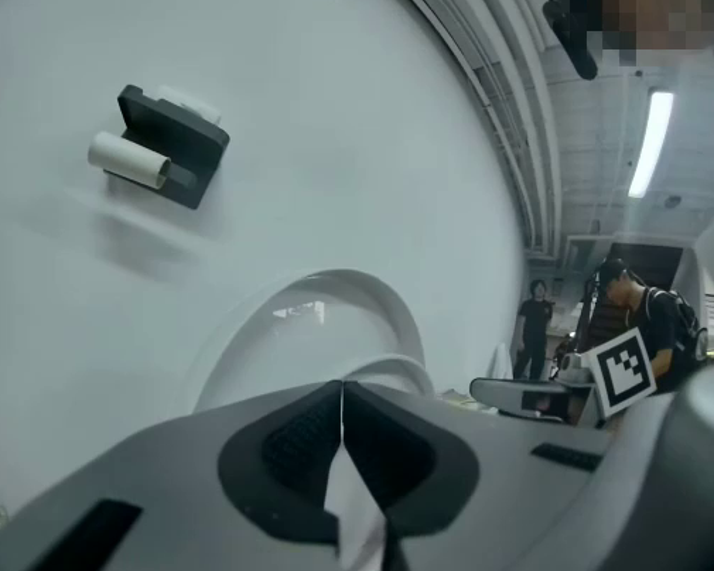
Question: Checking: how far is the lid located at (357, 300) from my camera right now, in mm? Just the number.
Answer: 271

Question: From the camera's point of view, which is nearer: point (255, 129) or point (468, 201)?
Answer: point (255, 129)

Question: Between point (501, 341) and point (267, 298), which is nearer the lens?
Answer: point (267, 298)

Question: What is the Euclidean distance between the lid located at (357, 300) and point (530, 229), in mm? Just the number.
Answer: 3344

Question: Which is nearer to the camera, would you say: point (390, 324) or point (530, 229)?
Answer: point (390, 324)

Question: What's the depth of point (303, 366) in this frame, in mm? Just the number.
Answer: 211

